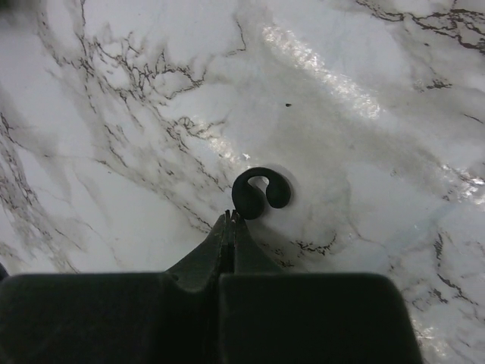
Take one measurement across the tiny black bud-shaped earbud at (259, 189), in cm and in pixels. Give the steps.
Physical size ~ 2.8 cm
Endpoints: (233, 201), (286, 179)
Apparent size = sqrt((286 - 233)**2 + (201 - 179)**2) = 57 px
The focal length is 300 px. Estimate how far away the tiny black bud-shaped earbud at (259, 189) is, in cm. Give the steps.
Distance = focal length * physical size / apparent size = 300 * 2.8 / 57 = 14.7 cm
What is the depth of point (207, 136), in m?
0.15
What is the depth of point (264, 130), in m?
0.14
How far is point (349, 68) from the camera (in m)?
0.12
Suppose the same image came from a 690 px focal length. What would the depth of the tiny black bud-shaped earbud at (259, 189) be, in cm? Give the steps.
Distance = focal length * physical size / apparent size = 690 * 2.8 / 57 = 33.9 cm
